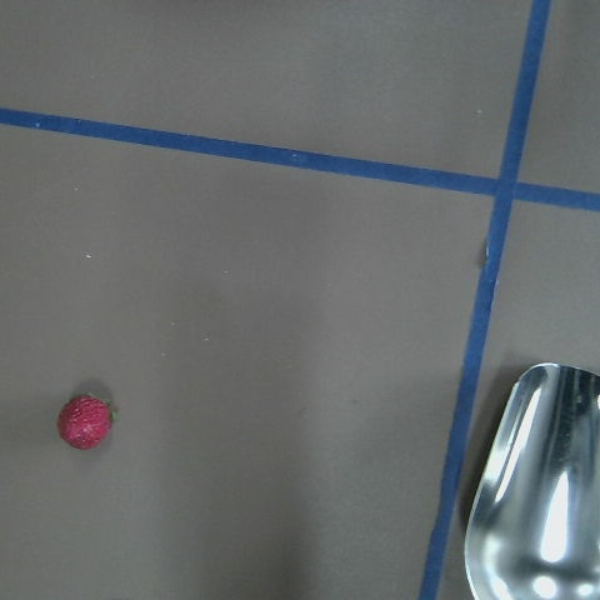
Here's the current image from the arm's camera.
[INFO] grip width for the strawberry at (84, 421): 3 cm
